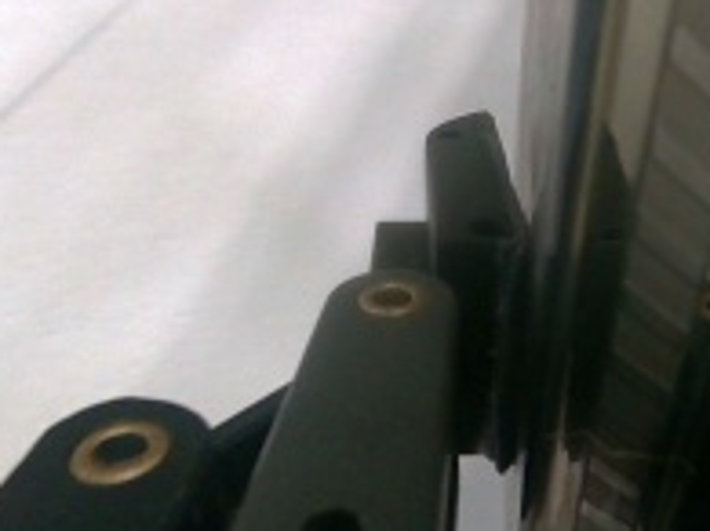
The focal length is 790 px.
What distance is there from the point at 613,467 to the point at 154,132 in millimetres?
154

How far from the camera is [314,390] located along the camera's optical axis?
0.067 m

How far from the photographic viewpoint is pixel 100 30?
0.210 meters

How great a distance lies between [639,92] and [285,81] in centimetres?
17.1

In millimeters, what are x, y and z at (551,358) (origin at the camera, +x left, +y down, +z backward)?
(-16, 8, -64)

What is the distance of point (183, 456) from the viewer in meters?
0.065

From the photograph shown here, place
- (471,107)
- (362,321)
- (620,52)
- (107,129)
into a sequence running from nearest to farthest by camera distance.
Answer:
(620,52) → (362,321) → (107,129) → (471,107)

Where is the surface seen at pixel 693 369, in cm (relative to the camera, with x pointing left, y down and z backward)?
(-2.7, 0.8, -6.0)

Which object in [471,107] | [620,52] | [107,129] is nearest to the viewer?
[620,52]

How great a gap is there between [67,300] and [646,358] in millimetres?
136

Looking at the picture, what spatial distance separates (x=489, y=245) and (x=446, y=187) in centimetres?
1.4

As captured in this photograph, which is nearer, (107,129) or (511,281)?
(511,281)

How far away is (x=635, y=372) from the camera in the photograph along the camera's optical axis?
2.41 inches

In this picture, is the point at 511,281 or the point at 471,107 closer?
the point at 511,281

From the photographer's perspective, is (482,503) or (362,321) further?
(482,503)

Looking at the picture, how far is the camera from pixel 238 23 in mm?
220

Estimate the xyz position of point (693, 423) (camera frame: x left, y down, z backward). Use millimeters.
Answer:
(-28, 13, -63)

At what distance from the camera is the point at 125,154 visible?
190mm

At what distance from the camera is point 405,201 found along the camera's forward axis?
197mm

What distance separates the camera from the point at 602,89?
0.049 m

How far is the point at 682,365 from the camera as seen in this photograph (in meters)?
0.060

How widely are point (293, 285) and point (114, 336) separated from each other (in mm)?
38
